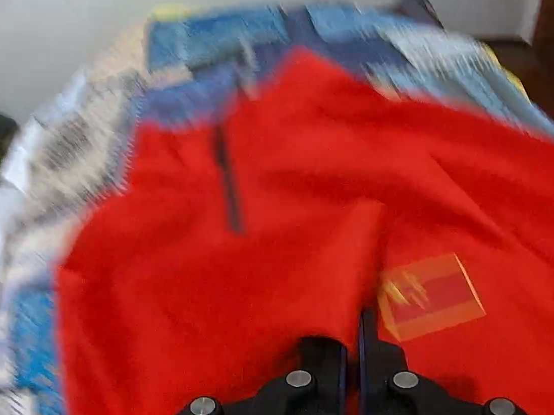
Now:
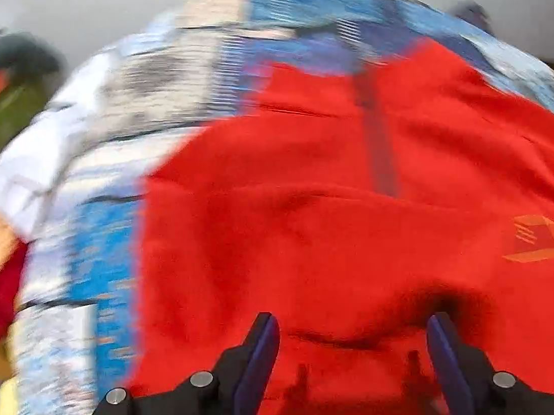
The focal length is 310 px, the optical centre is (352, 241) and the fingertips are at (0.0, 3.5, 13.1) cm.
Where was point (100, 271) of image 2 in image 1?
[36, 358]
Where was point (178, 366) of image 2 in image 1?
out of view
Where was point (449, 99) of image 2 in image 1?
[323, 126]
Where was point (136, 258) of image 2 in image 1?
[58, 347]
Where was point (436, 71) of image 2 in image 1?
[308, 95]
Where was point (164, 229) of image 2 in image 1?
[74, 316]
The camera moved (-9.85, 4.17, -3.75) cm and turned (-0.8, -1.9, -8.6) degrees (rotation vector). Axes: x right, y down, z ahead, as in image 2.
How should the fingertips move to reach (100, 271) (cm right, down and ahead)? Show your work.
Match in image 1: (36, 358)
Lens distortion: too large to triangulate
Depth by eye ~ 22.3 cm
Right of the camera ~ -24.2 cm
Down from the camera ~ 2.9 cm
Offset = (right, down, depth) - fingertips = (-24.2, 2.9, 22.3) - (0.0, 3.5, 13.1) = (-24.2, -0.6, 9.2) cm
Between the fingers? no
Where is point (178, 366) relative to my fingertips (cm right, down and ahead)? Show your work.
Match in image 1: out of view, so can't triangulate
Depth by eye ~ 19.2 cm
Right of the camera ~ -13.1 cm
Down from the camera ~ 9.4 cm
Offset = (right, down, depth) - fingertips = (-13.1, 9.4, 19.2) - (0.0, 3.5, 13.1) = (-13.1, 5.9, 6.1) cm
Between the fingers? no
